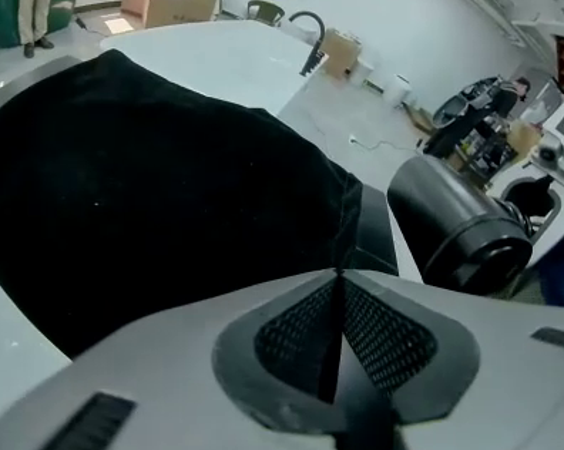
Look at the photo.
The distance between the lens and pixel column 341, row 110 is 229.7 centimeters.
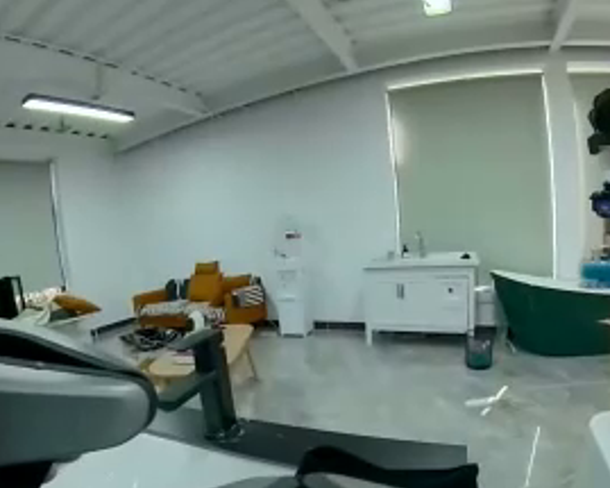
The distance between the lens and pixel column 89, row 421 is 9.4 centimeters.
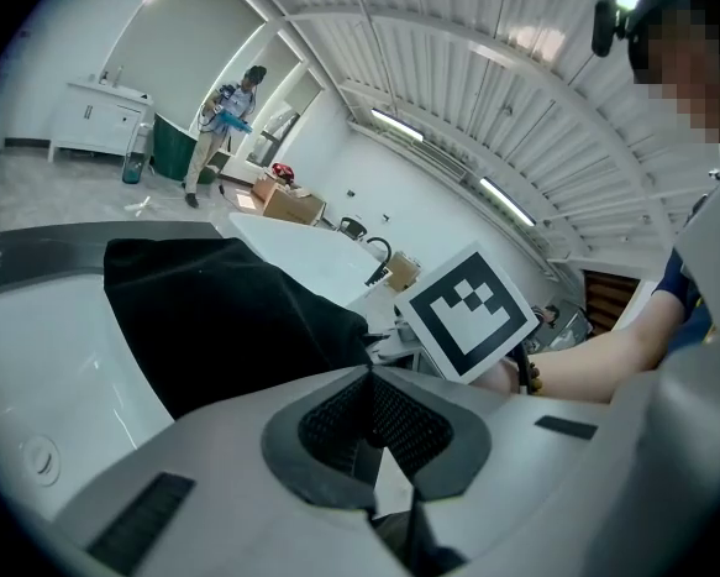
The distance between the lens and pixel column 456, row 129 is 222.6 centimeters.
